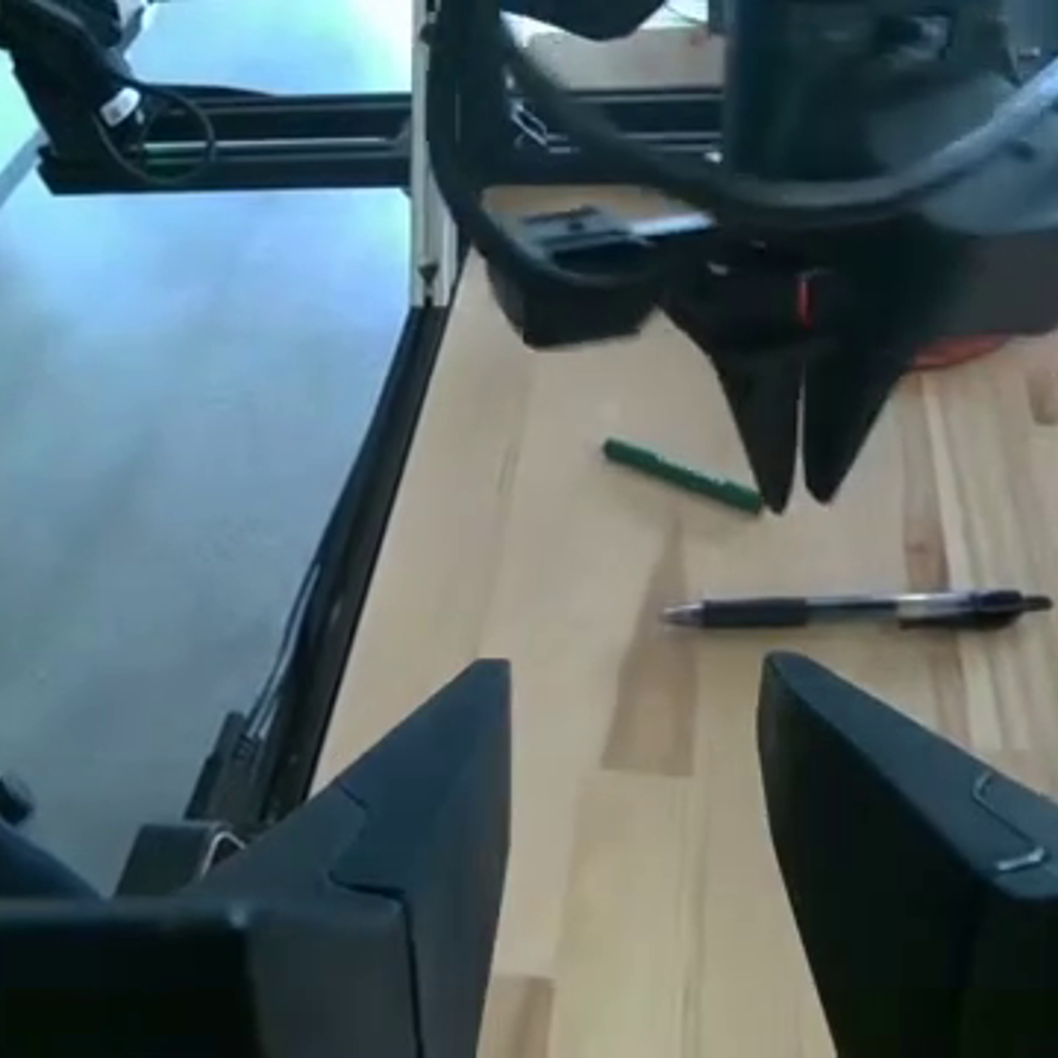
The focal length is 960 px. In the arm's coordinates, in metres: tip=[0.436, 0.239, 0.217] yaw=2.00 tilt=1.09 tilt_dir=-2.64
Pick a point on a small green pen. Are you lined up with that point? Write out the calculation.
Small green pen: pixel (686, 474)
Spot straight below the gripper: below the picture
Error right in the picture ≈ 0.021 m
Error up in the picture ≈ 0.224 m
Picture right, in the arm's axes = (cos(yaw), sin(yaw)) = (cos(2.00), sin(2.00)) = (-0.416, 0.909)
Picture up, in the arm's axes = (-sin(yaw), cos(yaw)) = (-0.909, -0.416)
Move = error right × picture right + error up × picture up = 0.021 × (-0.416, 0.909) + 0.224 × (-0.909, -0.416) = (-0.212, -0.074) m
Target = tip + move = (0.436, 0.239) + (-0.212, -0.074) = (0.224, 0.165) m
Distance to move = √((-0.212)² + (-0.074)²) = 0.225 m
Lined up (within 0.02 m)? 0.225 ≥ 0.02, so no
